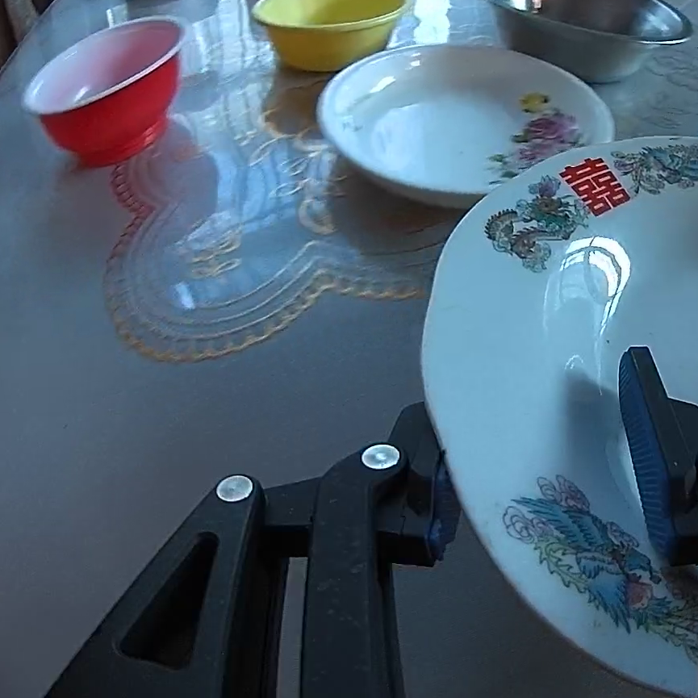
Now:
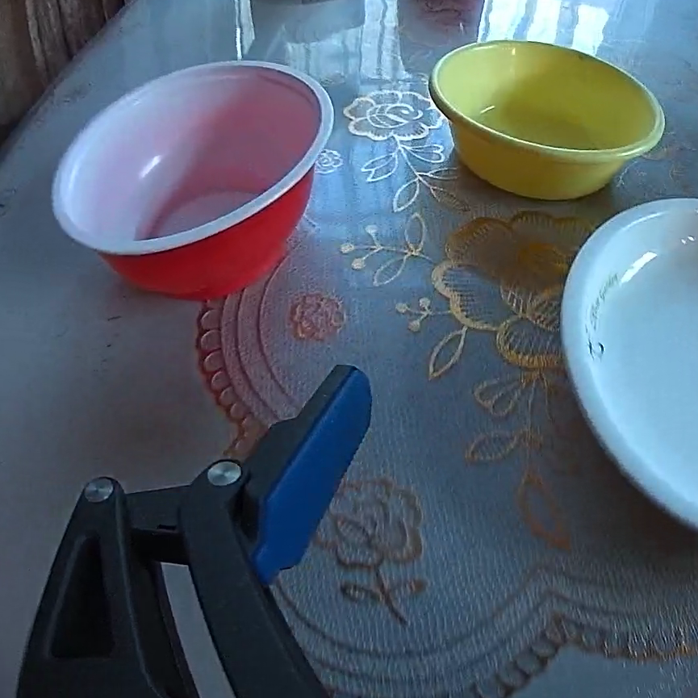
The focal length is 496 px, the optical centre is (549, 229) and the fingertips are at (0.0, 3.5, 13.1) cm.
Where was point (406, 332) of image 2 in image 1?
[238, 147]
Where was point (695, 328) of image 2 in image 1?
[434, 115]
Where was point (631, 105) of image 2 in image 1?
[393, 1]
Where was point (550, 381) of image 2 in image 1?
[329, 155]
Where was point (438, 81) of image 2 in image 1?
[258, 10]
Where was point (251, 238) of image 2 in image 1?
[139, 104]
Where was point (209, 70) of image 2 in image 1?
[110, 31]
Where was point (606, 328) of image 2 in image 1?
[362, 119]
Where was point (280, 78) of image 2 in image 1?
[156, 25]
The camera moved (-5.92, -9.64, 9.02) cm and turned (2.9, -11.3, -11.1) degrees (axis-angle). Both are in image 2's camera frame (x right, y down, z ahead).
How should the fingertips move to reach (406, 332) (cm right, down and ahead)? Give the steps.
Same point in image 1: (238, 147)
Lens distortion: too large to triangulate
Depth ≈ 17.0 cm
Right of the camera ≈ -5.1 cm
Down from the camera ≈ 3.7 cm
Offset = (right, down, depth) − fingertips = (-5.1, 3.7, 17.0) − (0.0, 3.5, 13.1) = (-5.1, 0.2, 3.9) cm
Is that point where the fingertips would close? no
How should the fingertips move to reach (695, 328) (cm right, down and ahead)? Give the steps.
Same point in image 1: (434, 115)
Lens distortion: small
With the camera's turn undone = (434, 115) rotated by (-2.9, 11.3, 11.1) degrees = (555, 133)
Disparity in y = 133 − 328 = -195 px
Pixels from centre = 133 − 229 = -96 px
Depth = (focal length × move down − pixels from centre × move ahead) / disparity = (496 × (-9.64) − (-96) × 9.02) / (-195) = (-4781.44 − (-865.92)) / (-195) = -3915.52 / (-195) = 20.1 cm
Right of the camera ≈ 6.2 cm
Down from the camera ≈ 4.2 cm
Offset = (right, down, depth) − fingertips = (6.2, 4.2, 20.1) − (0.0, 3.5, 13.1) = (6.2, 0.7, 7.0) cm
Is that point where the fingertips would close? no
